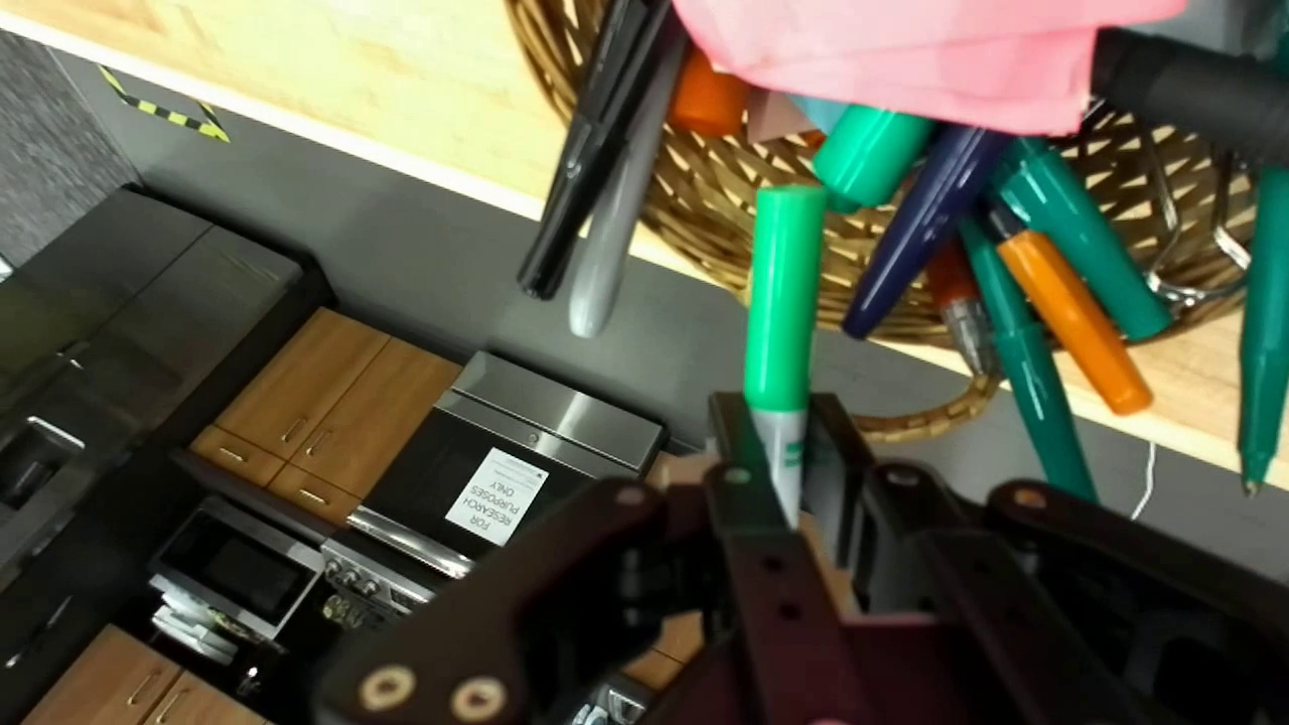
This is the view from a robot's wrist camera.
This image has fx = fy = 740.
### How far back from the lens is the wicker basket? Use metres.
0.195 meters or so.

### How long is the orange pen at pixel column 1062, row 300, measured along its longest visible side? Use metres.
0.049 meters end to end.

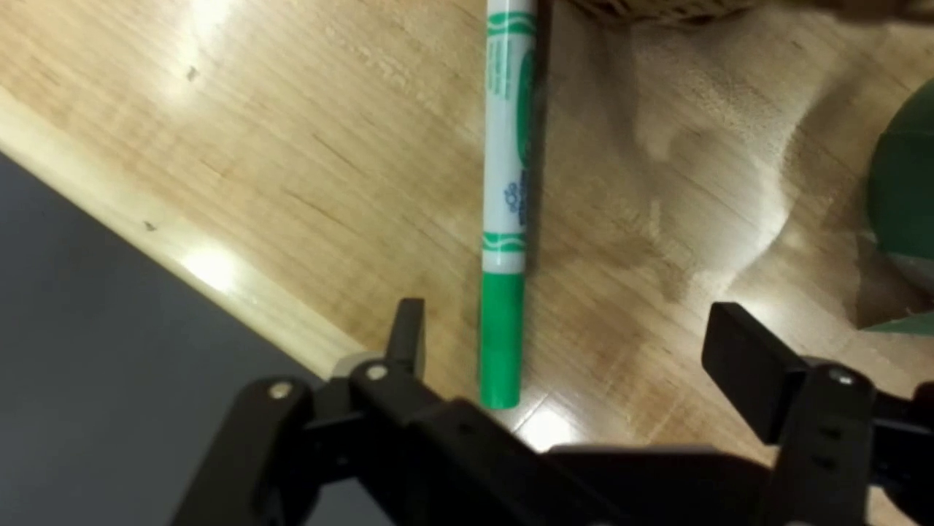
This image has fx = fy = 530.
### How far back from the lens is the green cap? Use metres.
0.177 meters or so.

### How long is the green cap, measured along its longest visible side? Use metres.
0.048 meters end to end.

